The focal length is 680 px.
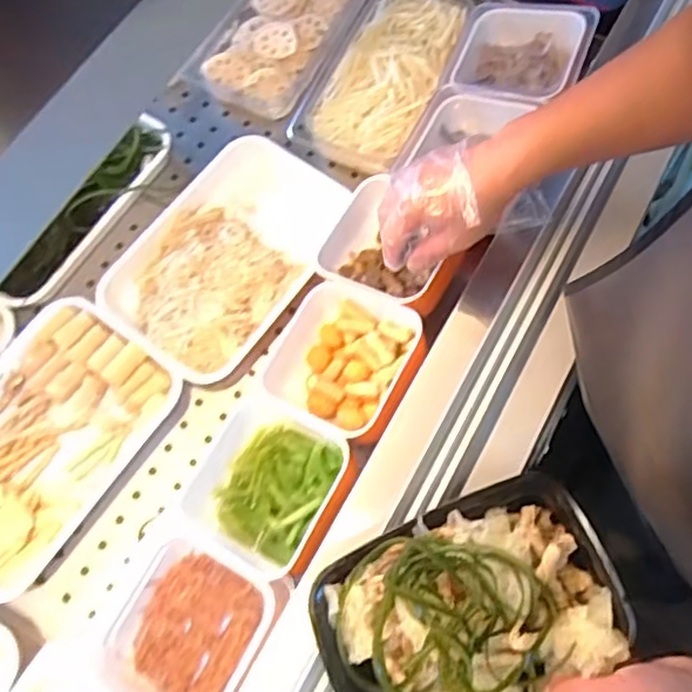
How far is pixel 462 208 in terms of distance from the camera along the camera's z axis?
574mm

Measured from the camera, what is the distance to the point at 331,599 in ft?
1.646

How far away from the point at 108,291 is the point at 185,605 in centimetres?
39.7

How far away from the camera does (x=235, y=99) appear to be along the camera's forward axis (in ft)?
3.067

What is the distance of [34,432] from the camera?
2.696 feet

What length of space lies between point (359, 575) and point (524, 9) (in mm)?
766

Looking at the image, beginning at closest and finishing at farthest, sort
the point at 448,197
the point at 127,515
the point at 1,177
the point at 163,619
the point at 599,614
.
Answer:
the point at 1,177, the point at 599,614, the point at 448,197, the point at 163,619, the point at 127,515

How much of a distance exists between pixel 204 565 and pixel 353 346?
27.4 centimetres

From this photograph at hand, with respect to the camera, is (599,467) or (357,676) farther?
(599,467)

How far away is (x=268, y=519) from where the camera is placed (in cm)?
73.2

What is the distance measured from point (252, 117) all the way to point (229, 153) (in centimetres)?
7.9

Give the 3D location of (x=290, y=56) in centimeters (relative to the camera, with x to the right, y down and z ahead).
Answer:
(-7.6, -41.5, 95.4)

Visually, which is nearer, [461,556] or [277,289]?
[461,556]

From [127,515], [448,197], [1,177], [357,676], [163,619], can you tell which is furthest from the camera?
[127,515]

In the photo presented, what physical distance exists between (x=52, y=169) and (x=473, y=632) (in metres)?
0.382

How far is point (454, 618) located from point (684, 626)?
0.766ft

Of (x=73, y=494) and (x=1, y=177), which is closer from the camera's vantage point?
(x=1, y=177)

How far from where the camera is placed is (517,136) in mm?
547

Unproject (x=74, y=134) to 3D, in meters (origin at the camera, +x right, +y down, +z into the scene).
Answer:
(-0.104, -0.084, 0.272)

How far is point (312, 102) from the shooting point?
916mm

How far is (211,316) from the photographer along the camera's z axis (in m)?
0.816

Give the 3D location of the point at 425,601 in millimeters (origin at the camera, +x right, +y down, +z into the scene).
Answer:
(56, 170, 464)

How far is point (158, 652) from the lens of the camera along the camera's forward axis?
2.355ft
